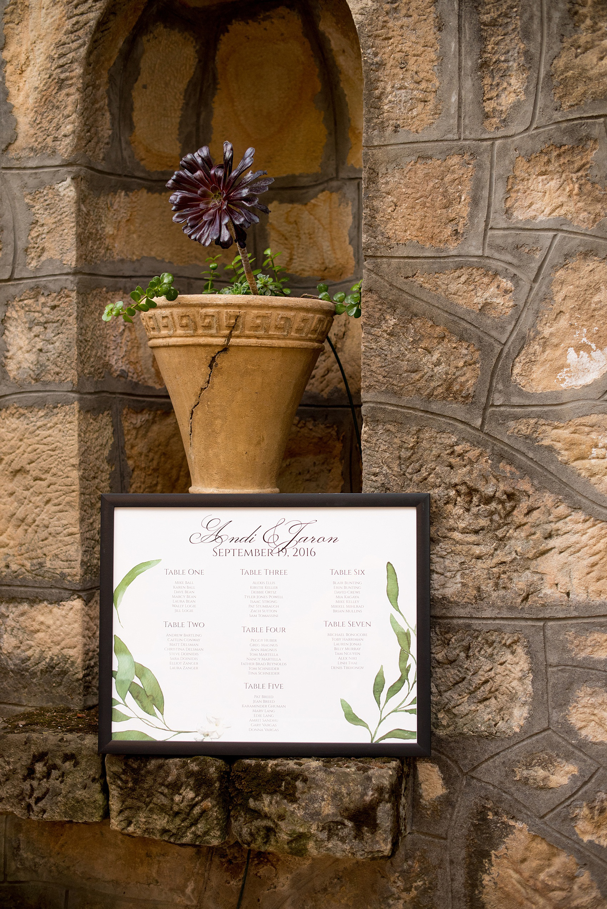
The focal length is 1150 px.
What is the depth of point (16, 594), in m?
2.48
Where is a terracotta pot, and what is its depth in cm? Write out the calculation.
Position in the image: (236, 381)
Edge pixels: (227, 492), (242, 297)
Span in the image = sqrt((242 - 227)^2 + (492 - 297)^2) = 196 px
True span: about 39.4 cm
Distance = focal length * true span / span in the image = 1150 * 39.4 / 196 = 231.2 cm
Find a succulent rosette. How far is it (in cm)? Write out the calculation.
Position in the image: (217, 196)
Edge pixels: (190, 238), (250, 148)
Span in the image = sqrt((250 - 190)^2 + (238 - 148)^2) = 108 px
True span: about 21.2 cm
Distance = focal length * true span / span in the image = 1150 * 21.2 / 108 = 225.7 cm
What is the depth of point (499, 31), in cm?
215.7
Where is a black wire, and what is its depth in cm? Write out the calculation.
Position in the image: (349, 397)
Edge pixels: (327, 335), (362, 459)
Span in the image = sqrt((362 - 327)^2 + (459 - 335)^2) = 129 px
True span: about 28.8 cm
Distance = focal length * true span / span in the image = 1150 * 28.8 / 129 = 256.7 cm
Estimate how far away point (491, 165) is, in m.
2.17
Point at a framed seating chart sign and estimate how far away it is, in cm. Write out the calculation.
Position in the image: (265, 624)
Edge pixels: (102, 624), (426, 627)
Span in the image = sqrt((426 - 102)^2 + (627 - 624)^2) = 324 px
True span: about 61.0 cm
Distance = focal length * true span / span in the image = 1150 * 61.0 / 324 = 216.5 cm
